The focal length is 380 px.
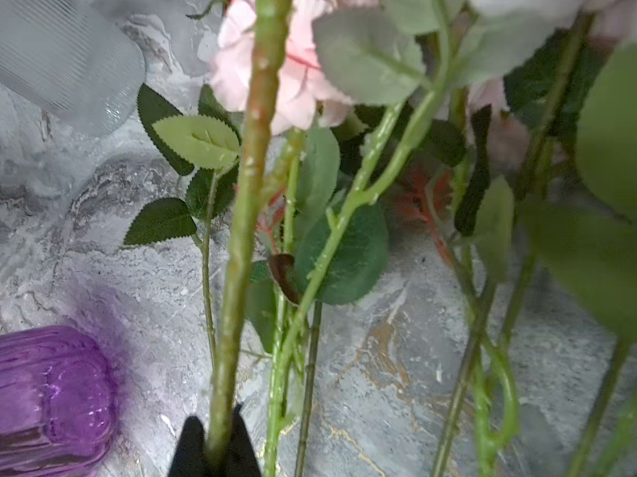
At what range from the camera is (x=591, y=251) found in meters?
0.150

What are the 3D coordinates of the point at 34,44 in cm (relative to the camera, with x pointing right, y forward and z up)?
(-17.7, 20.0, 11.6)

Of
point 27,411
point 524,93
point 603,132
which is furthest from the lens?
point 27,411

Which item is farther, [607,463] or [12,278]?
[12,278]

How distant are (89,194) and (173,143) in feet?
0.507

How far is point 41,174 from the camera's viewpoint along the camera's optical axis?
0.986 ft

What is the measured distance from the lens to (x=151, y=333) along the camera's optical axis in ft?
0.808

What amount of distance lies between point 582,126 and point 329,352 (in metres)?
0.139

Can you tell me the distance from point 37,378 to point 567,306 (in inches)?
10.55

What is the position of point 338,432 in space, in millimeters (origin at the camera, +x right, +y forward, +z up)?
(7, 210, -93)

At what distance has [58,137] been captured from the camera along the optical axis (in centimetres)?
30.1

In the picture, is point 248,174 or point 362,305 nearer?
point 248,174

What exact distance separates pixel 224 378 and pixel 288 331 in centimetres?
10.2

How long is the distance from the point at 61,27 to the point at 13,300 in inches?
8.83

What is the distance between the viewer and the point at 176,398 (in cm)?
23.5

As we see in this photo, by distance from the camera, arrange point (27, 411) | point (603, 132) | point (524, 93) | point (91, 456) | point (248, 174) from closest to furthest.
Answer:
point (248, 174), point (603, 132), point (524, 93), point (27, 411), point (91, 456)

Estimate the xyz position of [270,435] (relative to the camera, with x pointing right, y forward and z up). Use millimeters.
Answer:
(-25, 191, -90)

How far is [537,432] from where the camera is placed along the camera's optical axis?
0.636ft

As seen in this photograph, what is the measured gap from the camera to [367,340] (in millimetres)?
214

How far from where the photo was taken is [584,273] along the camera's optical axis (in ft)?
0.499

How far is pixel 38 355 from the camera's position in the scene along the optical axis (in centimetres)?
19.8

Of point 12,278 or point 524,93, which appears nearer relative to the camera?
point 524,93

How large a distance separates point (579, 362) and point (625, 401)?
17mm
